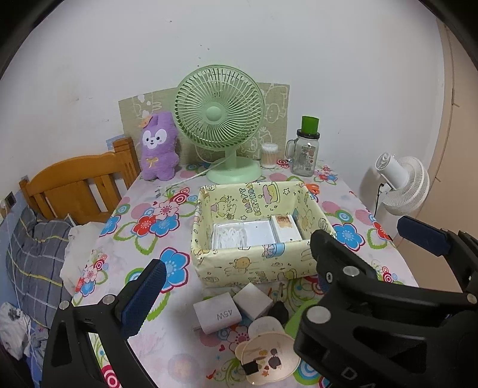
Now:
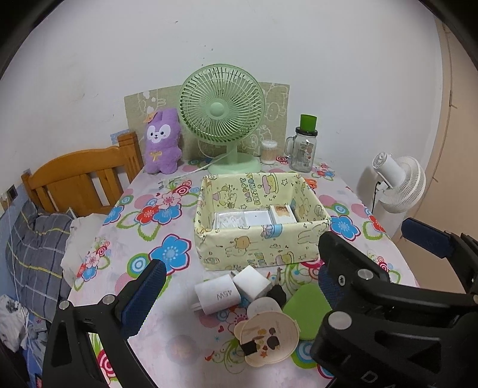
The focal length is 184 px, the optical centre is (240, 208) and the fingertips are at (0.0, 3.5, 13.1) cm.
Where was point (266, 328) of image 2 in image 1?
[267, 349]
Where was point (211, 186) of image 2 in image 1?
[209, 198]
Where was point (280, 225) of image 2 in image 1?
[282, 244]
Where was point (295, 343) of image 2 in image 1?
[297, 362]
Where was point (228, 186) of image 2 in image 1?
[227, 196]
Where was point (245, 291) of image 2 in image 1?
[246, 310]
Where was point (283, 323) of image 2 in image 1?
[284, 344]
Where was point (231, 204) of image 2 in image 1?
[231, 215]
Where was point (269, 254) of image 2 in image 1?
[271, 272]
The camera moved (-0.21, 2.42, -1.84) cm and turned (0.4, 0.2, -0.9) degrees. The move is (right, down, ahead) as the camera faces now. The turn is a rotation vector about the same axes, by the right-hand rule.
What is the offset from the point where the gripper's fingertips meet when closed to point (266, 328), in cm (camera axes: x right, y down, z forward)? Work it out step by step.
In image 1: (267, 349)
Lens distortion: too large to triangulate
Depth ≈ 19.1 cm
Right of the camera ≈ 3.1 cm
Down from the camera ≈ 14.8 cm
From the fingertips = (right, down, depth) − fingertips = (3.1, 14.8, 19.1) − (0.0, 3.5, 13.1) = (3.1, 11.3, 6.0) cm
Between the fingers? no
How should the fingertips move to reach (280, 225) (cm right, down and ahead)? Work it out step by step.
In image 1: (282, 244)
Lens distortion: small
With the camera's turn undone = (282, 244) rotated by (-0.4, -0.2, 0.9) degrees = (281, 246)
Parallax in y = 246 − 225 = 21 px
Pixels from centre = 246 − 208 = 38 px
Depth = (focal length × move down − pixels from centre × move ahead) ÷ parallax = (184 × 2.42 − 38 × (-1.84)) ÷ 21 = (445.28 − (-69.92)) ÷ 21 = 515.2 ÷ 21 = 24.5 cm
Right of the camera = (x − centre x) × depth ÷ focal length = (280 − 240) × 24.5 ÷ 184 = 5.3 cm
Down from the camera = (y − centre y) × depth ÷ focal length = (225 − 208) × 24.5 ÷ 184 = 2.3 cm
From the fingertips = (right, down, depth) − fingertips = (5.3, 2.3, 24.5) − (0.0, 3.5, 13.1) = (5.3, -1.2, 11.4) cm
Between the fingers? no
